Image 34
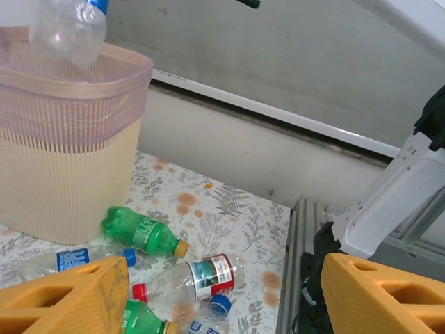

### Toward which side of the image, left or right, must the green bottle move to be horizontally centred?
right

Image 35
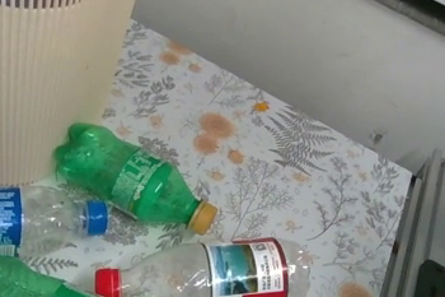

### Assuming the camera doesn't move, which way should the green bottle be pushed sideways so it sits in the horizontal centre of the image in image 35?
right

